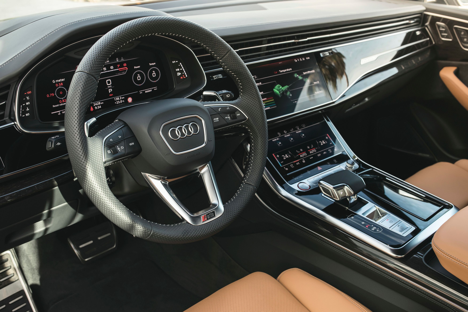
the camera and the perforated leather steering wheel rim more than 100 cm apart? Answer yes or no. No
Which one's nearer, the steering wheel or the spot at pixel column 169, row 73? The steering wheel
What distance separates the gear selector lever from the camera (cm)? Roughly 96.6 cm
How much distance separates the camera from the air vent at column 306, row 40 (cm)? Roughly 118.1 cm
